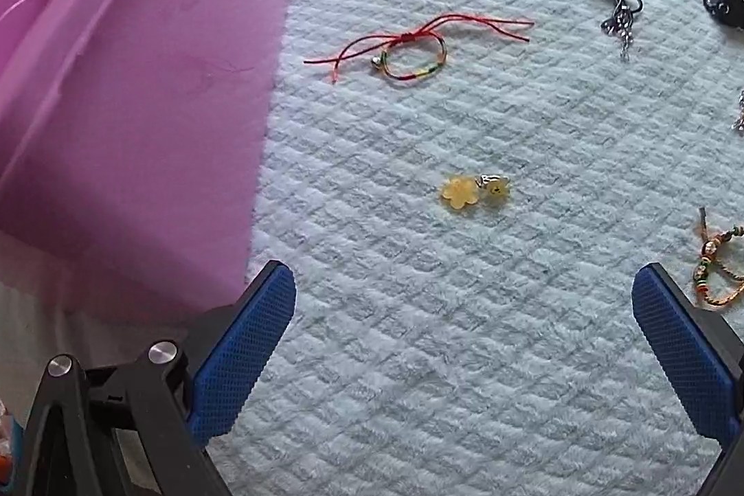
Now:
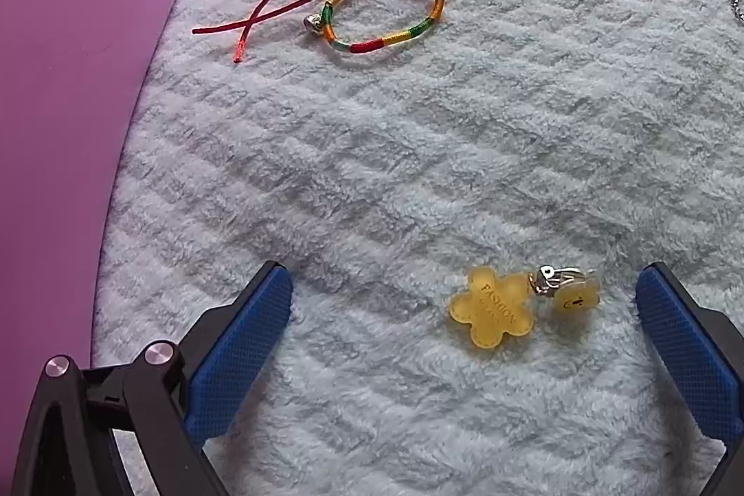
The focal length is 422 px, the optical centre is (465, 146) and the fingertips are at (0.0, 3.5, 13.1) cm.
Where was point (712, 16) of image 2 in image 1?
[603, 58]
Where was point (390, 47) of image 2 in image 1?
[418, 78]
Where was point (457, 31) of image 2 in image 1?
[453, 70]
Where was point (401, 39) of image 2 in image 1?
[424, 74]
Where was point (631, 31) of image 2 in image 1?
[548, 69]
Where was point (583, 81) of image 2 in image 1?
[514, 96]
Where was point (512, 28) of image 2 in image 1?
[482, 68]
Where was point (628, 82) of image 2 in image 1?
[539, 97]
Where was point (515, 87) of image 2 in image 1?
[479, 100]
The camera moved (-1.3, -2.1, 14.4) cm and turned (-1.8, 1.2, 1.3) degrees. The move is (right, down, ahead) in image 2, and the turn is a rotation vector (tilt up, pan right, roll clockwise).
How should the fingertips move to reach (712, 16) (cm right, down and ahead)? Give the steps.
Match in image 1: (603, 58)
Lens distortion: too large to triangulate
Estimated depth ~ 15.8 cm
Right of the camera ~ 11.0 cm
Down from the camera ~ -5.8 cm
Offset = (right, down, depth) - fingertips = (11.0, -5.8, 15.8) - (0.0, 3.5, 13.1) = (11.0, -9.3, 2.7) cm
Between the fingers? no
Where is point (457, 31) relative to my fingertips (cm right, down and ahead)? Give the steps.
Match in image 1: (453, 70)
Lens distortion: small
Without the rotation = (453, 70) rotated by (1.8, -1.2, -1.3) degrees = (442, 57)
Disparity in y = 57 - 31 = 26 px
Pixels from centre = 57 - 146 = -89 px
Depth = (focal length * move down - pixels from centre * move ahead) / disparity = (422 * (-2.1) - (-89) * 14.4) / 26 = (-886.2 - (-1281.6)) / 26 = 395.4 / 26 = 15.2 cm
Right of the camera = (x - centre x) * depth / focal length = (457 - 465) * 15.2 / 422 = -0.3 cm
Down from the camera = (y - centre y) * depth / focal length = (31 - 146) * 15.2 / 422 = -4.1 cm
Offset = (right, down, depth) - fingertips = (-0.3, -4.1, 15.2) - (0.0, 3.5, 13.1) = (-0.3, -7.6, 2.1) cm
Between the fingers? no
